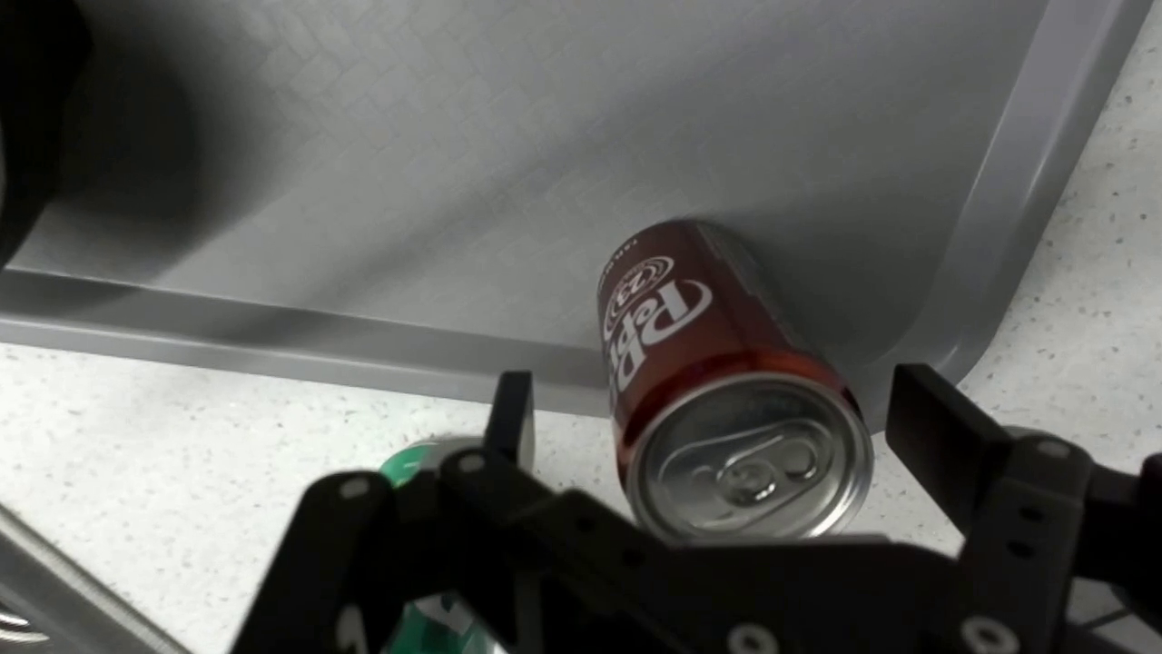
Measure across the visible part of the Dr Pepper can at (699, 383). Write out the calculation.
Physical span ~ 5.1 cm
Endpoints: (609, 395), (832, 366)
Span in the image = sqrt((832 - 609)**2 + (395 - 366)**2) = 225 px
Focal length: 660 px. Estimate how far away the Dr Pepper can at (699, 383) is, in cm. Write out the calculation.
Depth = focal length * physical span / span in the image = 660 * 5.1 / 225 = 15.0 cm
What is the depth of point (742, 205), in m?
0.227
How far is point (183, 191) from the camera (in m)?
0.217
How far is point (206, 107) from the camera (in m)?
0.207
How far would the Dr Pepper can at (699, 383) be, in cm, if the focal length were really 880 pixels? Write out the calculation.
Depth = focal length * physical span / span in the image = 880 * 5.1 / 225 = 19.9 cm
